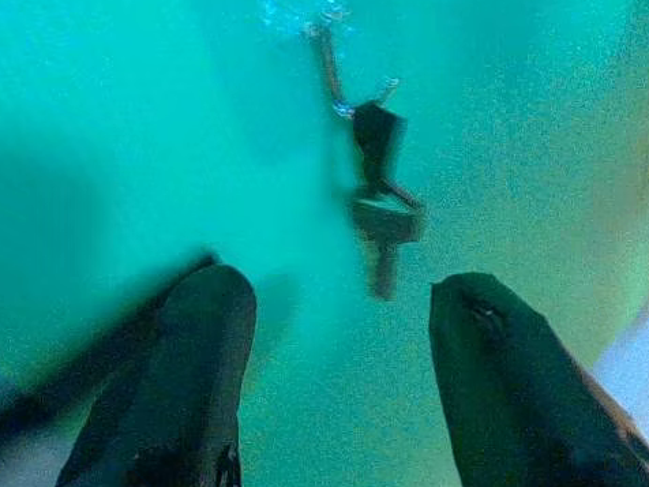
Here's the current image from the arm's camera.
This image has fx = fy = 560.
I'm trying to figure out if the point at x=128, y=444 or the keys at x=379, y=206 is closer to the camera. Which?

The point at x=128, y=444.

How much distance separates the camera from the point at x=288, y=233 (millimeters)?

122 mm.

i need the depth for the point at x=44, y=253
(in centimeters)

8.5 cm.

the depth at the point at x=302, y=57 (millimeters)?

109 mm.

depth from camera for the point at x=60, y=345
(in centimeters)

9.1 cm.

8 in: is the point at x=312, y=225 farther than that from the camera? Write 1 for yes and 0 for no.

0

